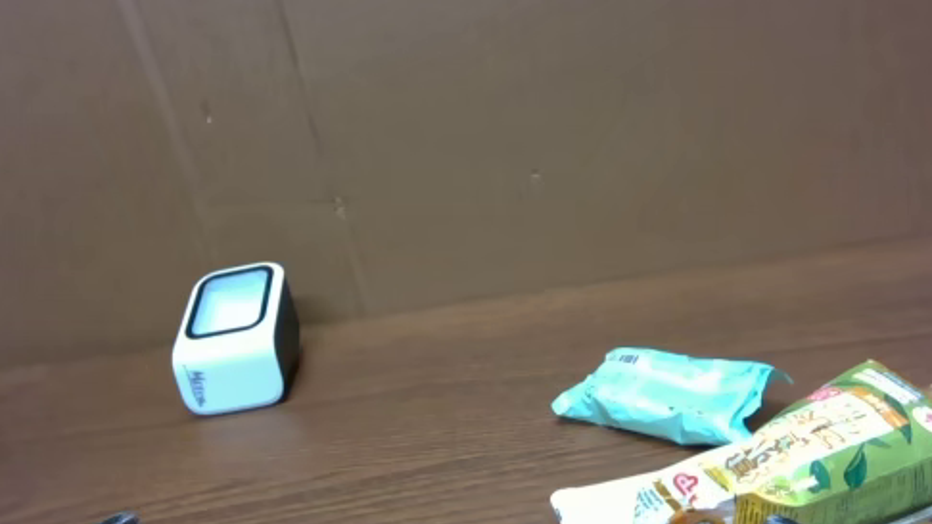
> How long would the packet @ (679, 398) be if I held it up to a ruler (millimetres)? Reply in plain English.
About 112 mm.
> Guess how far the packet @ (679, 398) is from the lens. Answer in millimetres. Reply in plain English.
Roughly 388 mm.
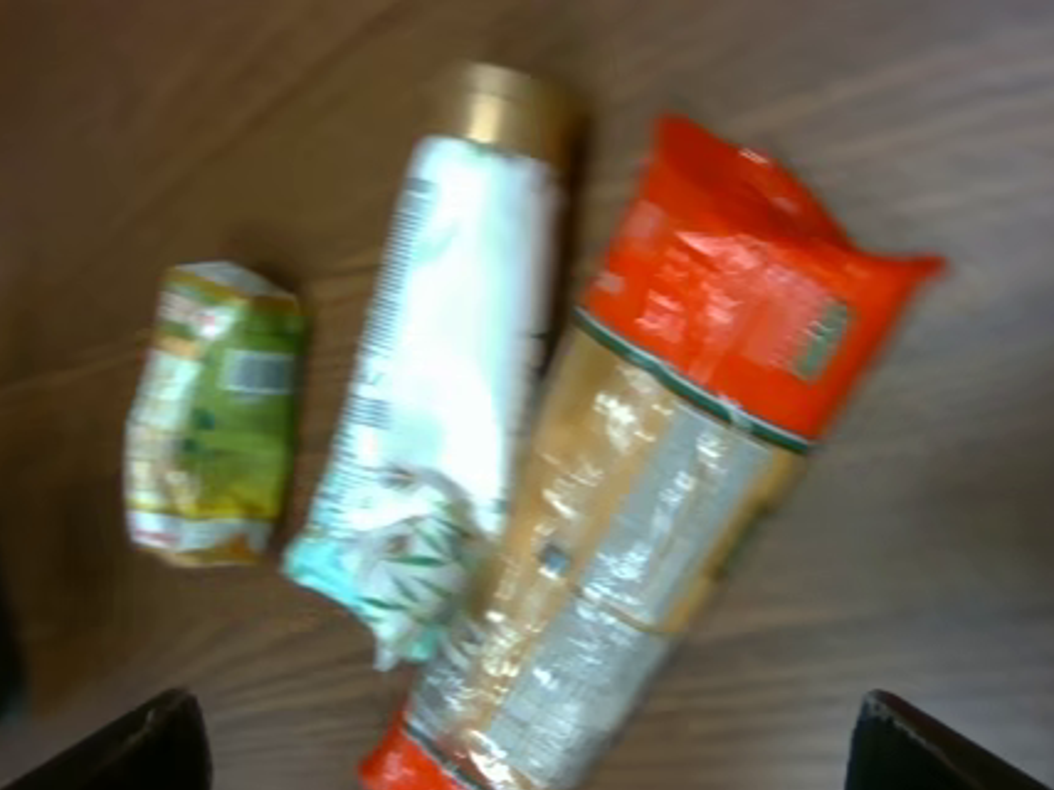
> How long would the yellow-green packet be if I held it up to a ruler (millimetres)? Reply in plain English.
About 135 mm.
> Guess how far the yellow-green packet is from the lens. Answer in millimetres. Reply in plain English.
Roughly 358 mm.
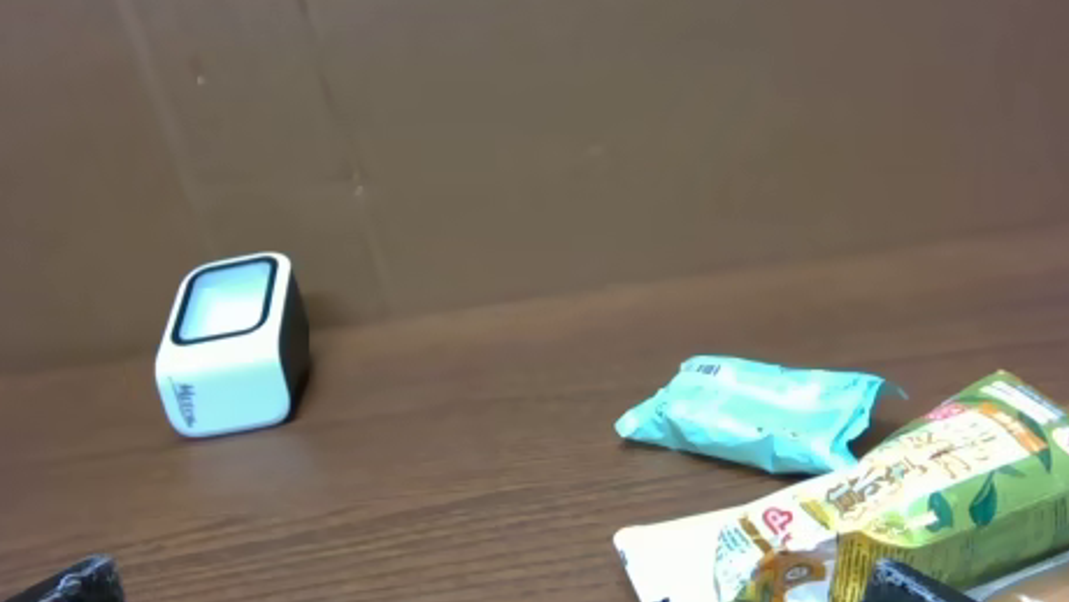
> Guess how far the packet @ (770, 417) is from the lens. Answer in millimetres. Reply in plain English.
Roughly 387 mm.
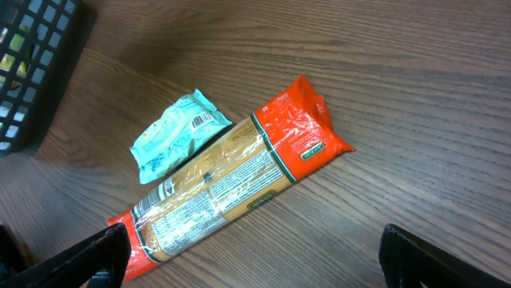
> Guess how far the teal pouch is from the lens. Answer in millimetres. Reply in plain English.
Roughly 313 mm.
